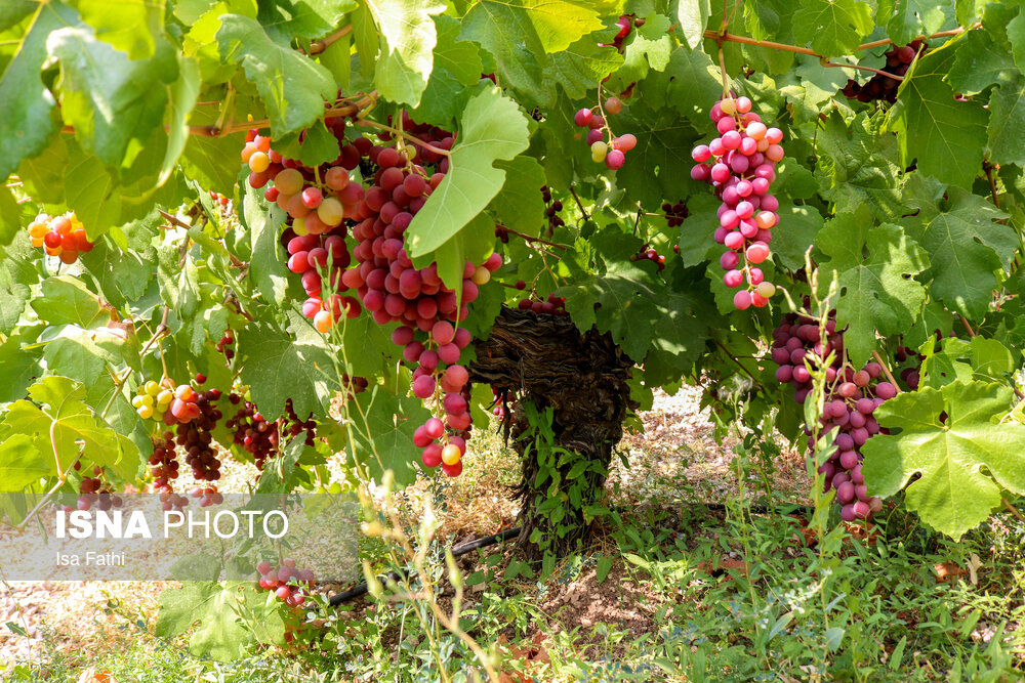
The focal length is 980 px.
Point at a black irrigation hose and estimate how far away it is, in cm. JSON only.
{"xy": [455, 551], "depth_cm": 182.3}
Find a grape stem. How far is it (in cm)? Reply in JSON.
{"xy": [404, 136], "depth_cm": 95.3}
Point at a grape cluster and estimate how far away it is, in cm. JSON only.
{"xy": [838, 404], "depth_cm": 121.8}
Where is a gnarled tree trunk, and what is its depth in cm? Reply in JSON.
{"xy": [570, 398], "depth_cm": 166.2}
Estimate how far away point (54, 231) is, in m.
1.267
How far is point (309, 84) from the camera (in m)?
0.825
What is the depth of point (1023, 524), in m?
1.341
